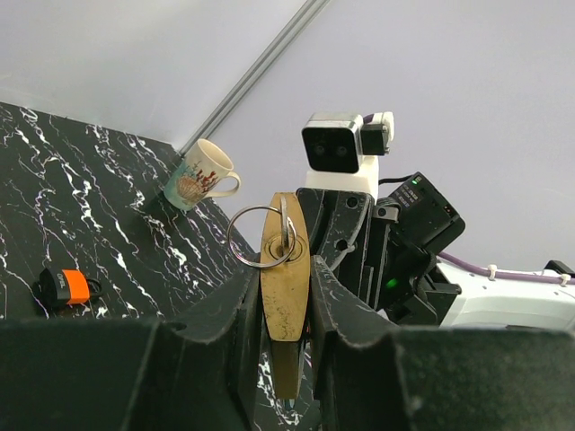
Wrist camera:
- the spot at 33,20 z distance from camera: 20.3 inches.
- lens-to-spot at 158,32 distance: 26.2 inches.
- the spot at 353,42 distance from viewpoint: 33.2 inches.
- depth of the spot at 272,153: 36.4 inches.
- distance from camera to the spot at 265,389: 21.9 inches.
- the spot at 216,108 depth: 37.7 inches.
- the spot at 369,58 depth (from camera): 32.7 inches.
